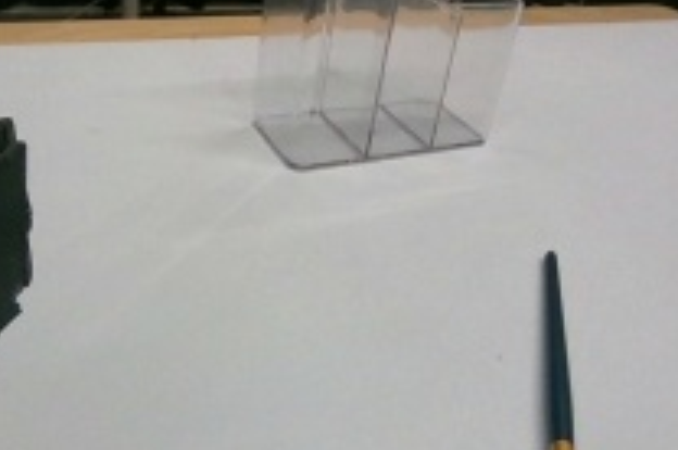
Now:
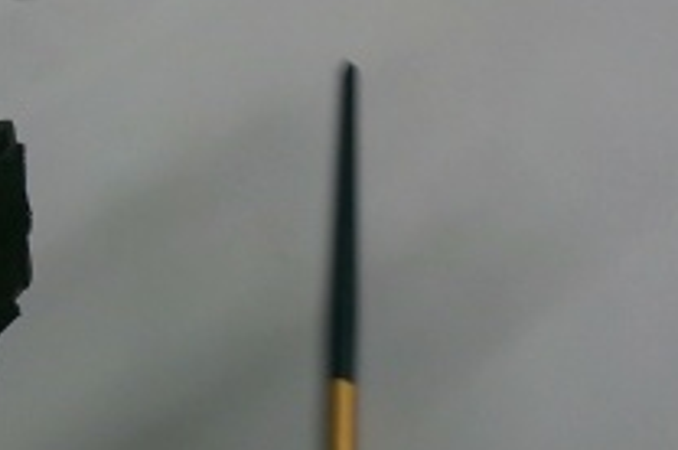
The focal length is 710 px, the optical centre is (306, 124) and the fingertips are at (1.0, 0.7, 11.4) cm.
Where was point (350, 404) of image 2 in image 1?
out of view
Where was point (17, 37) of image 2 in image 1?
[289, 191]
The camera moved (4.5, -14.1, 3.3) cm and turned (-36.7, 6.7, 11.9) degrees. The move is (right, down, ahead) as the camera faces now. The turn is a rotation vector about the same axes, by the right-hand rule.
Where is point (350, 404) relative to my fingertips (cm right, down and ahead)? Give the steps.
Match in image 1: out of view, so can't triangulate
Estimated depth ≈ 20.3 cm
Right of the camera = (x - centre x) · depth / focal length = (350 - 306) · 20.3 / 710 = 1.3 cm
Down from the camera = (y - centre y) · depth / focal length = (404 - 124) · 20.3 / 710 = 8.0 cm
Offset = (right, down, depth) - fingertips = (1.3, 8.0, 20.3) - (1.0, 0.7, 11.4) = (0.3, 7.3, 8.9) cm
Between the fingers? no
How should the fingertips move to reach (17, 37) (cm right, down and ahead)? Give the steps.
Match in image 1: (289, 191)
Lens distortion: small
Corrected for the turn = (289, 191) rotated by (36.7, -6.7, -11.9) degrees = (156, -293)
Shift in y = -293 - 37 = -330 px
Pixels from centre = -293 - 124 = -417 px
Depth = (focal length · move down - pixels from centre · move ahead) / shift = (710 · (-14.1) - (-417) · 3.3) / (-330) = (-10011 - (-1376.1)) / (-330) = -8634.9 / (-330) = 26.2 cm
Right of the camera = (x - centre x) · depth / focal length = (17 - 306) · 26.2 / 710 = -10.7 cm
Down from the camera = (y - centre y) · depth / focal length = (37 - 124) · 26.2 / 710 = -3.2 cm
Offset = (right, down, depth) - fingertips = (-10.7, -3.2, 26.2) - (1.0, 0.7, 11.4) = (-11.7, -3.9, 14.8) cm
Between the fingers? no
